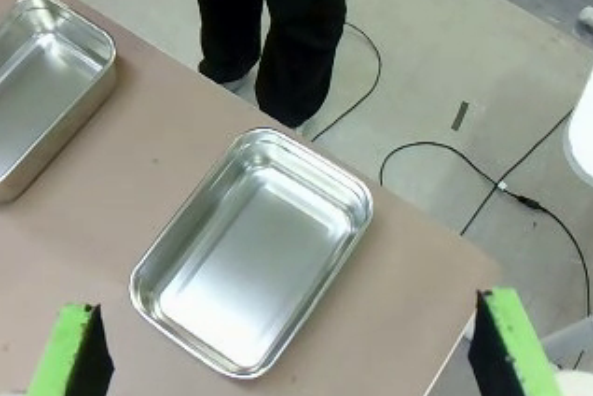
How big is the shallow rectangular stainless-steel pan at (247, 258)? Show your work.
Real span ≈ 18.8 cm
Edge pixels: (183, 344), (321, 159)
Span in pixels = √((321 − 183)² + (344 − 159)²) = 231 px
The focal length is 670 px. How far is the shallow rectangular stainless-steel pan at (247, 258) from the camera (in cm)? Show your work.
Depth = focal length × real span / span in pixels = 670 × 18.8 / 231 = 54.5 cm
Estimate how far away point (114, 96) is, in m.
0.627
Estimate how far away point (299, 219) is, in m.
0.572
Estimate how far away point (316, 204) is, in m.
0.571
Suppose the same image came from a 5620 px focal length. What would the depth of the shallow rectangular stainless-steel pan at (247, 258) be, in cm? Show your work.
Depth = focal length × real span / span in pixels = 5620 × 18.8 / 231 = 457.4 cm
